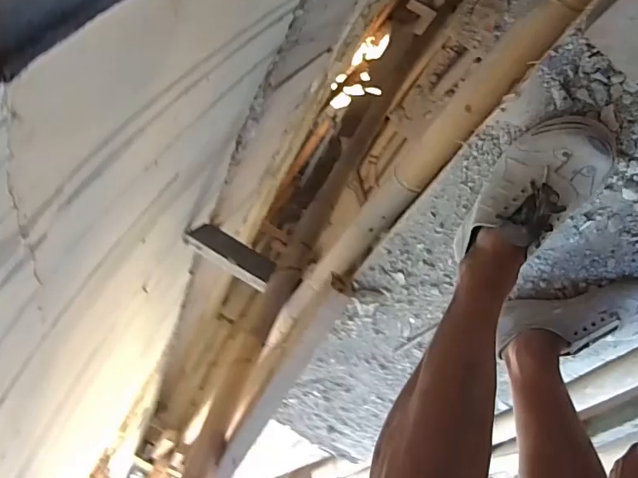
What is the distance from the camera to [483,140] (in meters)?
0.545

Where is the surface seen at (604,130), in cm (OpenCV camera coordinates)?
(27.0, -10.7, 42.6)

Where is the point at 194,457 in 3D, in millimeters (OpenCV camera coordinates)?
(-260, 420, 918)

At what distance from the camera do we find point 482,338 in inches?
18.68

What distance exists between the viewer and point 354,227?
909mm

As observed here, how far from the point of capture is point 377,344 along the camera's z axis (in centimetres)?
91.7

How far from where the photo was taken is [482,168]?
56.9 cm

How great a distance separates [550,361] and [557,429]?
104mm

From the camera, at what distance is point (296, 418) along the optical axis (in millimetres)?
1367

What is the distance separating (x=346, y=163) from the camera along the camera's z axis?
62.95 inches

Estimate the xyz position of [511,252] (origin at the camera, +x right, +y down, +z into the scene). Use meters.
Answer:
(0.201, 0.014, 0.508)

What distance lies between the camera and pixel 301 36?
124.4cm

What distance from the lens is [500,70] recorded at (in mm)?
562
